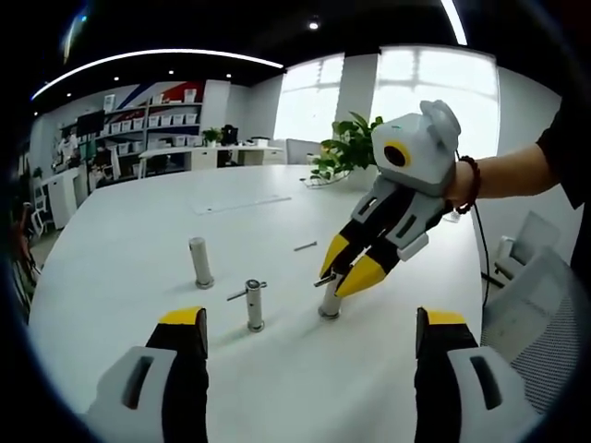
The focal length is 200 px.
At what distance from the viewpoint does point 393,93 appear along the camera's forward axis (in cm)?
206.1

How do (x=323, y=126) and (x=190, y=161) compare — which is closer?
(x=190, y=161)

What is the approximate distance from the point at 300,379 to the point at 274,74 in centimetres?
560.0

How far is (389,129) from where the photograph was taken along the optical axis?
13.7cm

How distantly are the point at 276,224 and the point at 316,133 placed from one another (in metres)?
3.393

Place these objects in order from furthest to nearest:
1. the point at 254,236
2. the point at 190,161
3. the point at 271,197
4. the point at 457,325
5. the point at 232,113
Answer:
1. the point at 232,113
2. the point at 190,161
3. the point at 271,197
4. the point at 254,236
5. the point at 457,325

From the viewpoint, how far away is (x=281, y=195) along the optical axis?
617 millimetres

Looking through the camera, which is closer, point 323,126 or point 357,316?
point 357,316

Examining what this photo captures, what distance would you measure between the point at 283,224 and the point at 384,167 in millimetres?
281

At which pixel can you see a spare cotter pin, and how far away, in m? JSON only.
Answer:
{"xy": [307, 245], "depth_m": 0.354}

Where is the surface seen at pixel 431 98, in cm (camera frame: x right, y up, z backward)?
(155.9, 158.5, -169.9)

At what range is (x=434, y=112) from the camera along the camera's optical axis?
0.112 metres

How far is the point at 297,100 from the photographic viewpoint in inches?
139.83

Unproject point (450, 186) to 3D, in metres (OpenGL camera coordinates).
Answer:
(0.140, 0.037, -0.152)

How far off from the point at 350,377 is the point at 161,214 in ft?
1.616

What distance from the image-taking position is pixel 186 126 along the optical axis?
3.965m

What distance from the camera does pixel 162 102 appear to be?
320.1 centimetres

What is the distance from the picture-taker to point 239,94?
15.240 ft
